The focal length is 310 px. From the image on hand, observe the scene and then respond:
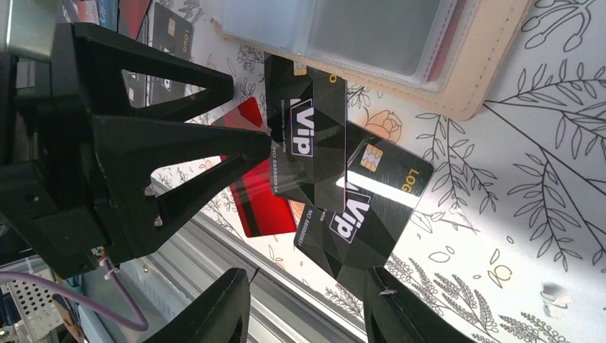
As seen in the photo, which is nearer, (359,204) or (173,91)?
(359,204)

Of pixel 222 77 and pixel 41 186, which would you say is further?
pixel 222 77

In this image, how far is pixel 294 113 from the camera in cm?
16.6

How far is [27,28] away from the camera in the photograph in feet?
0.31

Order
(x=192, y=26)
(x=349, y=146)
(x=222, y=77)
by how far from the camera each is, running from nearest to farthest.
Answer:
1. (x=349, y=146)
2. (x=222, y=77)
3. (x=192, y=26)

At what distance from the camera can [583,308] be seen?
0.10 m

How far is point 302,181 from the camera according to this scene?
0.17m

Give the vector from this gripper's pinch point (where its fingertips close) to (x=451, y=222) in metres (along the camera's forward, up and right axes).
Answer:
(0.029, 0.014, 0.058)

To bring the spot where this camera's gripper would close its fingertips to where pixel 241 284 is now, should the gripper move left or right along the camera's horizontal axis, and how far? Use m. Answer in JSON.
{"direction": "left", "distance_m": 0.020}

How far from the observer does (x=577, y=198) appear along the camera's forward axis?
0.10 m

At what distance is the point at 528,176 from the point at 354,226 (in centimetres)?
7.7

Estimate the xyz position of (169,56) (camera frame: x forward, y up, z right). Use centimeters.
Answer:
(16.4, 6.3, -7.2)

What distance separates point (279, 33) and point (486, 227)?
12.4 centimetres

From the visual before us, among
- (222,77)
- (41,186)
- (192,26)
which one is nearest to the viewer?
(41,186)

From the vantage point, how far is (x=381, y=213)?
144mm

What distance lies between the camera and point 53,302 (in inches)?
30.37

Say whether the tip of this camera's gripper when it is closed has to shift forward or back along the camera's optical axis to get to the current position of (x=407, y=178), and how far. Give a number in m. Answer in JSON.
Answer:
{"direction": "forward", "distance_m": 0.037}

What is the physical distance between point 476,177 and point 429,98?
0.04 metres

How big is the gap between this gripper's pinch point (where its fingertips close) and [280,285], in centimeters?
12.0

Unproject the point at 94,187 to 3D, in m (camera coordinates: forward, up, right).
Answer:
(0.112, -0.005, -0.077)

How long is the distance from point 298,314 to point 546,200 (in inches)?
6.06

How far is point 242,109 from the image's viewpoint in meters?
0.19

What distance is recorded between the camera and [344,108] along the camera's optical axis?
5.72 inches

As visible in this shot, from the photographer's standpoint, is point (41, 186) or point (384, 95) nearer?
point (41, 186)

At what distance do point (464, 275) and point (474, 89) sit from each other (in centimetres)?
7.5

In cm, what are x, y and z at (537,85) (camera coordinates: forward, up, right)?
(9.8, 2.9, 7.5)

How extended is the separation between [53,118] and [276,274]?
0.15m
